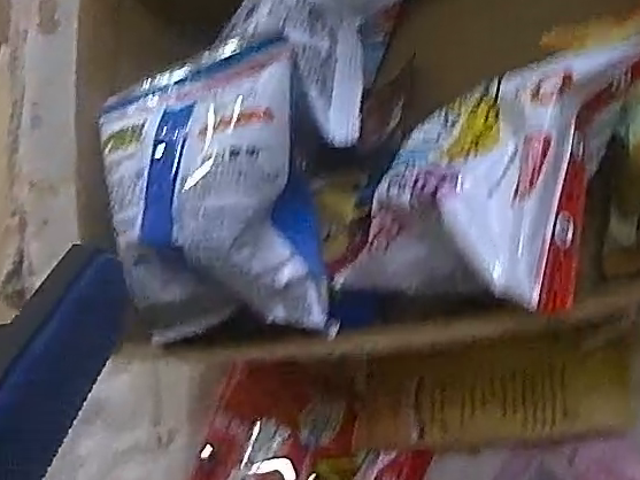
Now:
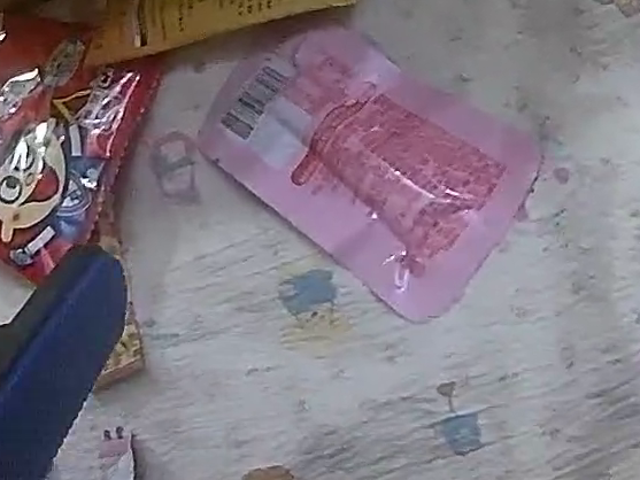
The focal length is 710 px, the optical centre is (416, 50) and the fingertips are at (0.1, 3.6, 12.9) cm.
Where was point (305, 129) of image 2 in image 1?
out of view
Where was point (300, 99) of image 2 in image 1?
out of view
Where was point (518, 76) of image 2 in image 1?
out of view
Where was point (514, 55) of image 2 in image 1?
out of view
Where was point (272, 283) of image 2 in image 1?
out of view
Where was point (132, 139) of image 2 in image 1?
out of view
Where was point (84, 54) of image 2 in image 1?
[348, 423]
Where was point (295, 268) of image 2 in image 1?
out of view
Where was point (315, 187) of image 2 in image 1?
out of view
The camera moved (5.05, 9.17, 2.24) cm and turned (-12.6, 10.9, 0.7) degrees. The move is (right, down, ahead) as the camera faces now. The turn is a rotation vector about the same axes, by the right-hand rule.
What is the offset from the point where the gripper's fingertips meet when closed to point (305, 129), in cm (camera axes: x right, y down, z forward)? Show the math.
Match in image 1: out of view, so can't triangulate
Depth: about 21.6 cm
Right of the camera = (x - centre x) * depth / focal length = (305 - 416) * 21.6 / 710 = -3.4 cm
Down from the camera = (y - centre y) * depth / focal length = (129 - 50) * 21.6 / 710 = 2.4 cm
From the fingertips = (right, down, depth) - fingertips = (-3.4, 2.4, 21.6) - (0.1, 3.6, 12.9) = (-3.5, -1.2, 8.7) cm
Would closing now pinch that exact spot? no
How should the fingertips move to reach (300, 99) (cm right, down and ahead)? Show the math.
Match in image 1: out of view, so can't triangulate
Depth: about 22.1 cm
Right of the camera = (x - centre x) * depth / focal length = (300 - 416) * 22.1 / 710 = -3.6 cm
Down from the camera = (y - centre y) * depth / focal length = (99 - 50) * 22.1 / 710 = 1.5 cm
From the fingertips = (right, down, depth) - fingertips = (-3.6, 1.5, 22.1) - (0.1, 3.6, 12.9) = (-3.7, -2.1, 9.2) cm
Would closing now pinch that exact spot? no
